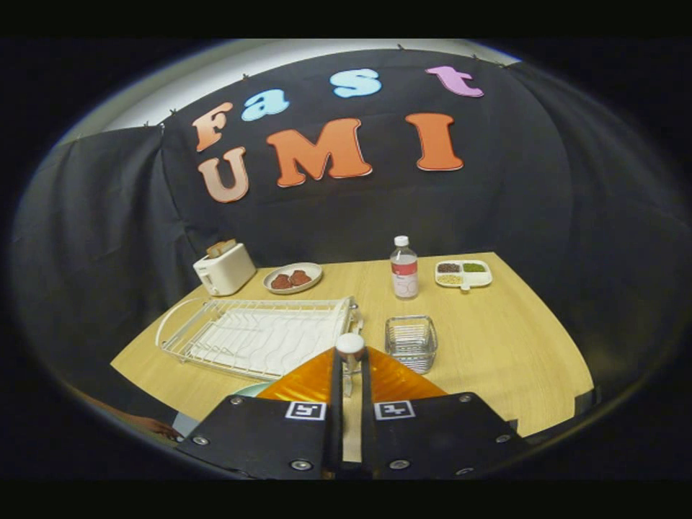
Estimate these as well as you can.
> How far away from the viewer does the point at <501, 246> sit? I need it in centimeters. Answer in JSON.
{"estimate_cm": 69.5}
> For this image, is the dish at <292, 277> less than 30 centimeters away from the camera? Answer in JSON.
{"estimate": false}
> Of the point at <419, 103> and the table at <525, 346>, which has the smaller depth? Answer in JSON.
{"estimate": "table at <525, 346>"}
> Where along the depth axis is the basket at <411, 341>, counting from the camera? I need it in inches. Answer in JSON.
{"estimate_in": 15.2}
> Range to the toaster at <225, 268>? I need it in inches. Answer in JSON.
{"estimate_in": 26.9}
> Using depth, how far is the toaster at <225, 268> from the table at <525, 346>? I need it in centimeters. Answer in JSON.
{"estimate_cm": 82.4}
